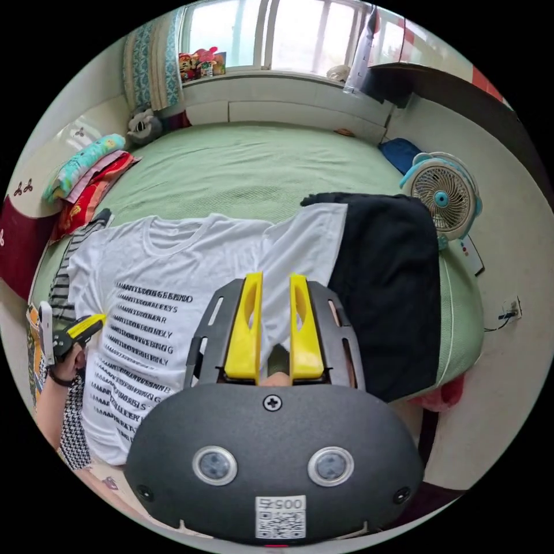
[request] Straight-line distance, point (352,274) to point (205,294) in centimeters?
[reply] About 24.3 cm.
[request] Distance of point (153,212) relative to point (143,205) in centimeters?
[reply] About 7.5 cm.
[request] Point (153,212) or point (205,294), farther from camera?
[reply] Point (153,212).
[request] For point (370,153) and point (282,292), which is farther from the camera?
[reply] Point (370,153).
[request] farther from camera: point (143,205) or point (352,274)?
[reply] Point (143,205).
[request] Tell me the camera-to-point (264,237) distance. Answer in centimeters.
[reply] About 32.0 cm.
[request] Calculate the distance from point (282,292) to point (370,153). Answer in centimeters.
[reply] About 109.3 cm.
